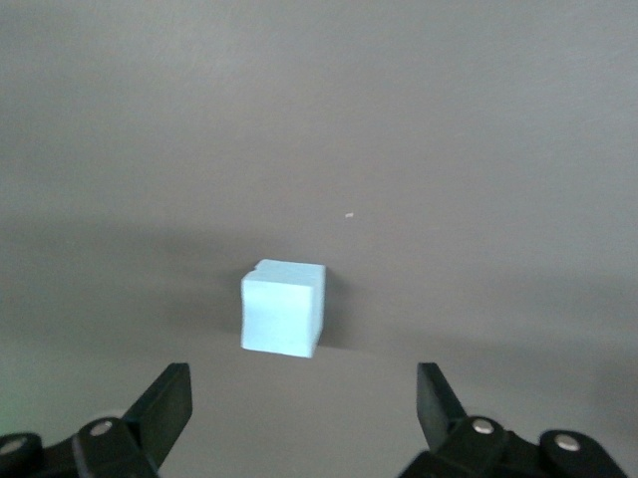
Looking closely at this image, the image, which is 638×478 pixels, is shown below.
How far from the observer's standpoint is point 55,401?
42.8 centimetres

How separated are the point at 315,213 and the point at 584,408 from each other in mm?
303

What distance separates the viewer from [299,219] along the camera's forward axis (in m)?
0.343

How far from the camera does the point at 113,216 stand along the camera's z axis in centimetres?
36.6

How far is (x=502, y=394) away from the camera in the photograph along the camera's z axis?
1.167ft

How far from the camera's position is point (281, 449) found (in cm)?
40.3

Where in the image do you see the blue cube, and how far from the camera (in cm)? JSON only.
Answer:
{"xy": [284, 308], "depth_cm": 29.2}

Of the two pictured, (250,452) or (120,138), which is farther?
(250,452)

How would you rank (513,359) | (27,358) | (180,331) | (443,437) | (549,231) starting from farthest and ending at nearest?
(27,358) → (180,331) → (513,359) → (549,231) → (443,437)

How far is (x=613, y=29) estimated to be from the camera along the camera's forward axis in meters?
0.278

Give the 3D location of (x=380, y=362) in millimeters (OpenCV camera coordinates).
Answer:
(56, 116, 365)

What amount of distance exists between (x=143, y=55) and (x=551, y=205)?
0.365 m

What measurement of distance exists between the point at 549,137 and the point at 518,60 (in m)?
0.064

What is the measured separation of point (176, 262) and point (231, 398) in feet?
0.500

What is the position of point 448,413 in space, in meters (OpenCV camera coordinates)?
(0.037, 0.051, 0.114)

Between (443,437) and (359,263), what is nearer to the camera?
(443,437)

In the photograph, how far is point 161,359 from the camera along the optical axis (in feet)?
1.300

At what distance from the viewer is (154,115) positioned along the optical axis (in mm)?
338
